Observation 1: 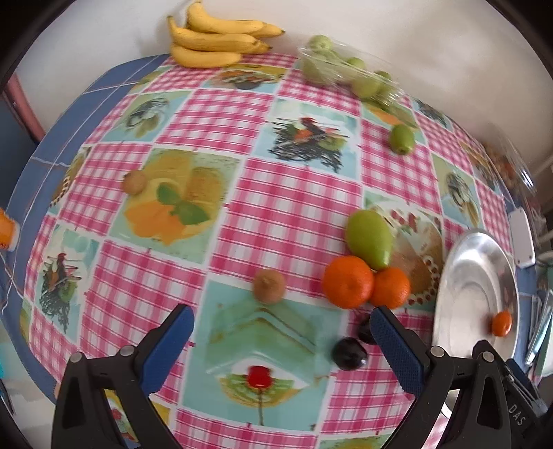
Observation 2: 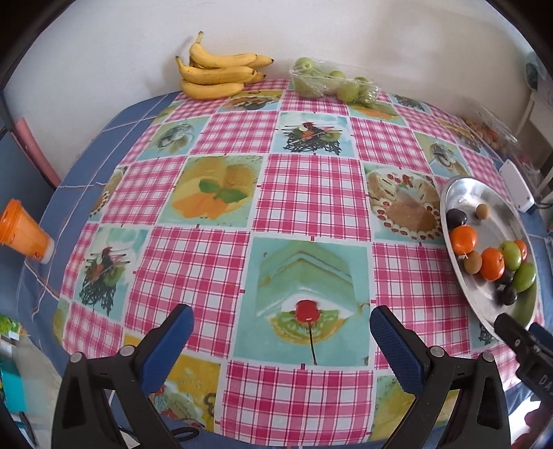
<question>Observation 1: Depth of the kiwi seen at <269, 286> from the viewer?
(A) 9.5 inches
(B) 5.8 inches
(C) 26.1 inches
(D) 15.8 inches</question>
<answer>B</answer>
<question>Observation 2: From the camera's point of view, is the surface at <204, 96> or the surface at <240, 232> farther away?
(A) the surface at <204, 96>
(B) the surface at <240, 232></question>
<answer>A</answer>
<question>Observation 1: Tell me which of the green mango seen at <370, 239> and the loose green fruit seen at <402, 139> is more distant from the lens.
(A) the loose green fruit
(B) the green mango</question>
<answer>A</answer>
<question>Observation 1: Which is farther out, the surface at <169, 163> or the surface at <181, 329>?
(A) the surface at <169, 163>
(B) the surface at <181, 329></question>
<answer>A</answer>
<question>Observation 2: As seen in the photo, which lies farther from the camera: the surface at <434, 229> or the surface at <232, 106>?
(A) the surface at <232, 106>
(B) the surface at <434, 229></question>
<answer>A</answer>
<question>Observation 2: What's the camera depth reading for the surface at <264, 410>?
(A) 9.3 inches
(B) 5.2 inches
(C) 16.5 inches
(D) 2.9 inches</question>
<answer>B</answer>
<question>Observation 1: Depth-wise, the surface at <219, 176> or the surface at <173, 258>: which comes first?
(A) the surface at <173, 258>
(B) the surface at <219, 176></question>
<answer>A</answer>
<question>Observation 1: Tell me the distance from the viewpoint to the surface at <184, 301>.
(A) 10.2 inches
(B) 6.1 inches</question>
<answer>B</answer>
